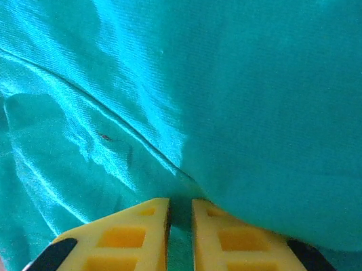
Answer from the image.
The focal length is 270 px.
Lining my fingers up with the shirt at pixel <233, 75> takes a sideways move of 1.4 cm right.
